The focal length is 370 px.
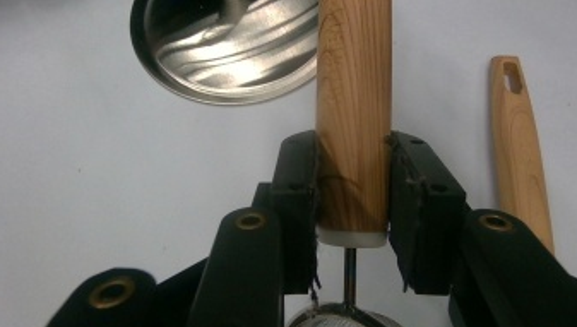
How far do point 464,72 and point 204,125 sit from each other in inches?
6.26

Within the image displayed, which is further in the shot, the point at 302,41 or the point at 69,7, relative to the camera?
the point at 69,7

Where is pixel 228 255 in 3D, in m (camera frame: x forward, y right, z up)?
(0.064, -0.010, -0.015)

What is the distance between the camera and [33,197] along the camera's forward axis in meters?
0.22

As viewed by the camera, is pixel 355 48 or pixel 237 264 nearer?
pixel 237 264

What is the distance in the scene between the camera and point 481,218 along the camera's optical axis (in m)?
0.07

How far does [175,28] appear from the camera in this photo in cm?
24.0

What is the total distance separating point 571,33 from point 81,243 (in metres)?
0.31

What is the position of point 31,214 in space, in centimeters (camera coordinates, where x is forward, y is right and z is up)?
(21.4, -14.0, -2.8)

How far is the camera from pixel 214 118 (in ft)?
0.73

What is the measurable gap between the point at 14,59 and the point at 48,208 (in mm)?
109

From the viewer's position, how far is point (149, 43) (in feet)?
0.79

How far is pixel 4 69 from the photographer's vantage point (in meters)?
0.25

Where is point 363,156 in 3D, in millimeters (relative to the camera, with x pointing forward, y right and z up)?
(96, 20, 2)

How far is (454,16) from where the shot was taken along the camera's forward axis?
0.23m

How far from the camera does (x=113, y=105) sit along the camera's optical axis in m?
0.23

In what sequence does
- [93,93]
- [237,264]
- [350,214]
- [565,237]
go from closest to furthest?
[237,264] < [350,214] < [565,237] < [93,93]

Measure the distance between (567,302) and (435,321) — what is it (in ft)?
0.46

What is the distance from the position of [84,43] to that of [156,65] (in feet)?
0.18

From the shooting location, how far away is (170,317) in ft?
0.21

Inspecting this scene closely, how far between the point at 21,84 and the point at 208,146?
131 mm

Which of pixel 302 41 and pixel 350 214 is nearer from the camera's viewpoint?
pixel 350 214

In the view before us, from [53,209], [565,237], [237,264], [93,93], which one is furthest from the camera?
[93,93]
